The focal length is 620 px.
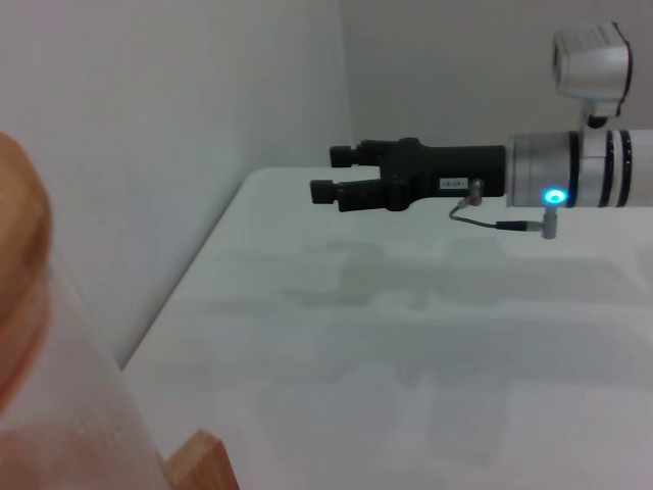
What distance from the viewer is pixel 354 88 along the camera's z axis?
106.4cm

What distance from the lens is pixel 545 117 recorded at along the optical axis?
0.984 m

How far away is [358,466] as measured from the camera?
1.576 feet

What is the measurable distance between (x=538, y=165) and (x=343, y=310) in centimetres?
24.3

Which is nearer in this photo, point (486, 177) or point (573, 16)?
point (486, 177)

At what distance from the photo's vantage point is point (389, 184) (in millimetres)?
492

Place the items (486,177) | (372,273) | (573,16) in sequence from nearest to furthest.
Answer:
(486,177)
(372,273)
(573,16)

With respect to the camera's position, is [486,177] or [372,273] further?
[372,273]

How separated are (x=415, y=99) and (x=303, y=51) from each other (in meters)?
0.203

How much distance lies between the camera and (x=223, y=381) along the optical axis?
0.564m

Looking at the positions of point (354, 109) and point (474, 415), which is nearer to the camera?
point (474, 415)

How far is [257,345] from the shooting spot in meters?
0.595

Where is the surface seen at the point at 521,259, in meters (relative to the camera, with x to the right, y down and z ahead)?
(0.210, 0.013, 0.651)

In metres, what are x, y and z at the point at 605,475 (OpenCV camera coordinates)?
(0.206, 0.165, 0.453)

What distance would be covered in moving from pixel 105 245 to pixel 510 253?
411mm

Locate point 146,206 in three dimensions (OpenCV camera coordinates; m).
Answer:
(-0.182, -0.043, 0.655)

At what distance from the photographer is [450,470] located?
0.469m

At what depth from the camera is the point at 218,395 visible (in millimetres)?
552

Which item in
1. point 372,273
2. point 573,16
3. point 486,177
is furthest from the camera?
point 573,16

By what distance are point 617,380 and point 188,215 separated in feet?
1.572

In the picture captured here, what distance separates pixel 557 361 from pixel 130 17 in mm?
494

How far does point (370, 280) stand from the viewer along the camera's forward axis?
0.650m

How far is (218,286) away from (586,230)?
402 millimetres
